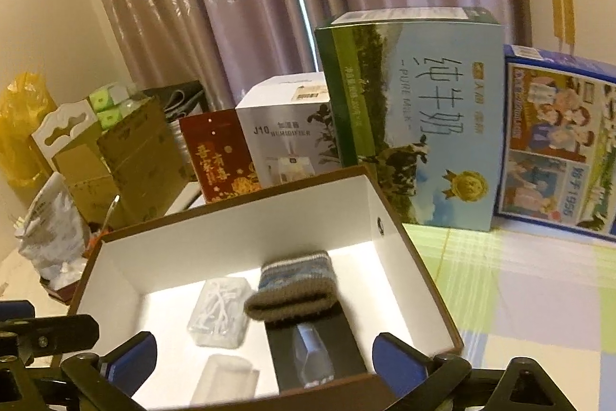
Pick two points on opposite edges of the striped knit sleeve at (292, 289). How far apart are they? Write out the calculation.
True size ≈ 9.0 cm
Edges: (246, 301), (336, 279)
Apparent size = √((336 - 246)² + (301 - 279)²) = 93 px
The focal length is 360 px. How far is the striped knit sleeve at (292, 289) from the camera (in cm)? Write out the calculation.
Distance = focal length × true size / apparent size = 360 × 9.0 / 93 = 34.8 cm
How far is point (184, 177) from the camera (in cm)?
144.2
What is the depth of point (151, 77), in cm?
166.8
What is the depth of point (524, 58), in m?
0.270
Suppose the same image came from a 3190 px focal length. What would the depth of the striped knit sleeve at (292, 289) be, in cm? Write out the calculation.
Distance = focal length × true size / apparent size = 3190 × 9.0 / 93 = 308.7 cm
